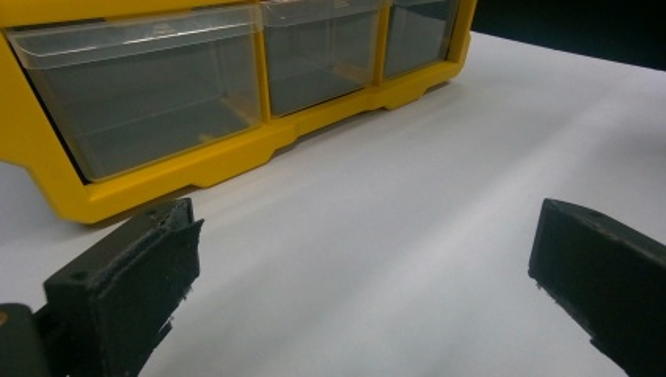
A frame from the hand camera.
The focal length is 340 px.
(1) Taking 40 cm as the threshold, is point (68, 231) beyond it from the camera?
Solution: no
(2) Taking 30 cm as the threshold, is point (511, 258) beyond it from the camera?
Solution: no
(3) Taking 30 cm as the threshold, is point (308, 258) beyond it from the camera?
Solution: no
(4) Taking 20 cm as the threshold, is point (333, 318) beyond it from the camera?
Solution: no
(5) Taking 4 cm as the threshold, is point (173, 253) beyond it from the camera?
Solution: yes
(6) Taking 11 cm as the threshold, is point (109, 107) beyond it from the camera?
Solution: yes
